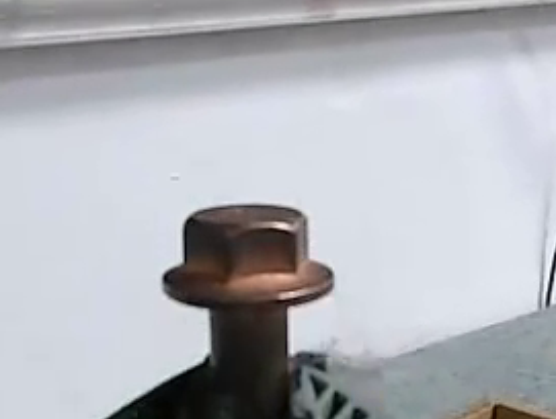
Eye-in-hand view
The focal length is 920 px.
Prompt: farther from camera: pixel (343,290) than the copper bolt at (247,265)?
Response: Yes

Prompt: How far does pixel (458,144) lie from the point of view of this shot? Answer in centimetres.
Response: 70.1

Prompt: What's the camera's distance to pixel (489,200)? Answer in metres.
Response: 0.727

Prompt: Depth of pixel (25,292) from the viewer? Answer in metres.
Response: 0.507

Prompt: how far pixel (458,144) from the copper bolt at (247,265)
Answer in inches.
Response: 23.8

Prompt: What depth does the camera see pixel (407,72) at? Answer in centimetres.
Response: 66.3

